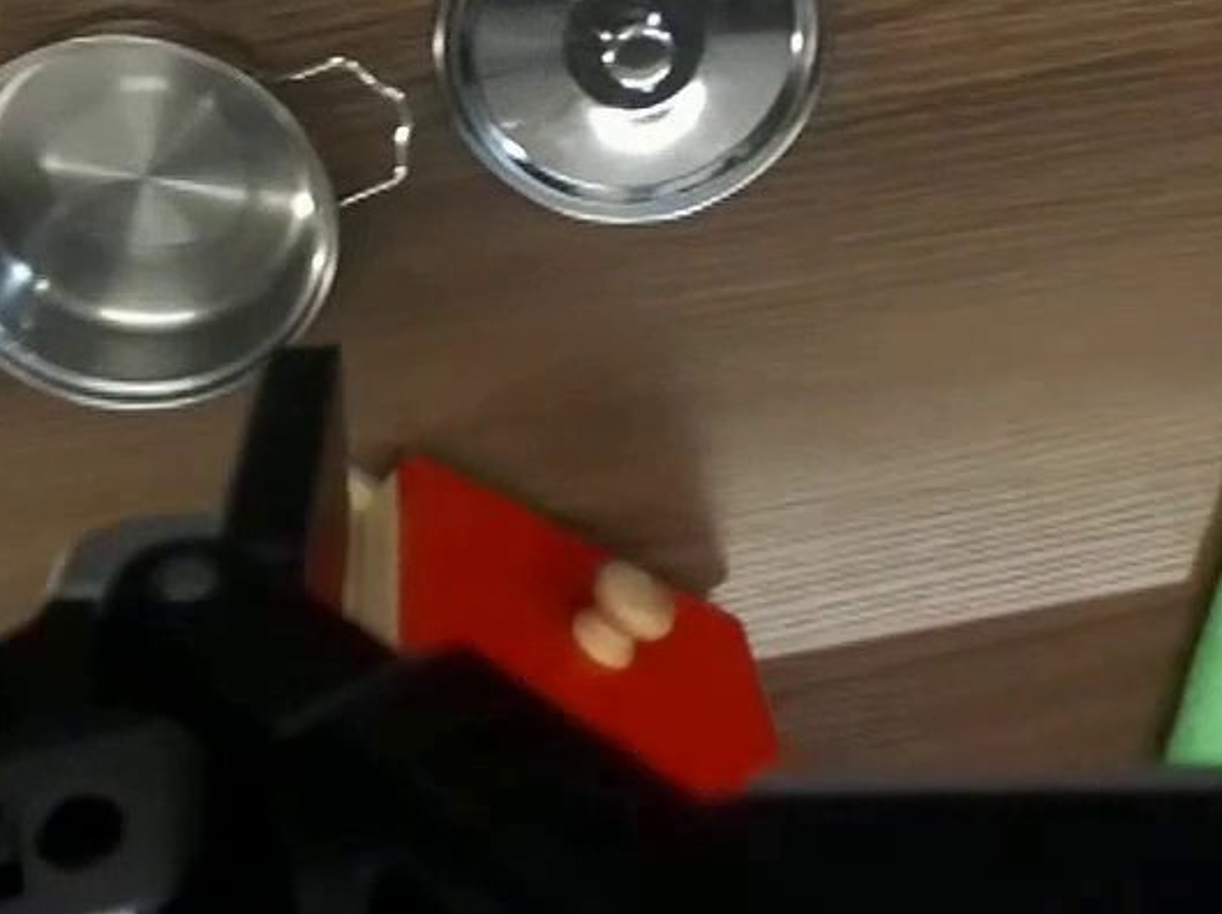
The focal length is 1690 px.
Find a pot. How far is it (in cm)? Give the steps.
Pixel: (121, 245)
Edges: (107, 408), (155, 35)
Size in pixels = √((155 - 107)² + (408 - 35)²) = 376 px
Actual size ≈ 10.0 cm
Distance from the camera = focal length · actual size / size in pixels = 1690 · 10.0 / 376 = 44.9 cm
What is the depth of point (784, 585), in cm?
50.0
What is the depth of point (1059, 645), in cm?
51.2
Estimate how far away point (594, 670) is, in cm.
45.5
